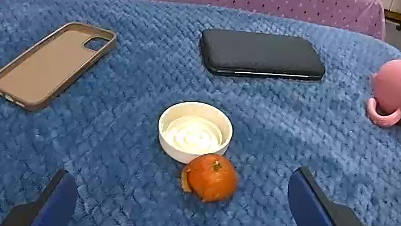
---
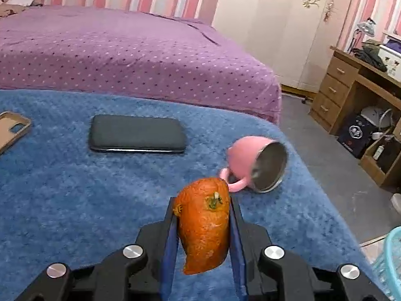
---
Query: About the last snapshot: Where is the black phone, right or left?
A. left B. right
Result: A
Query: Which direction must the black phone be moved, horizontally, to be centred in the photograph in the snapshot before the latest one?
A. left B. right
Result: A
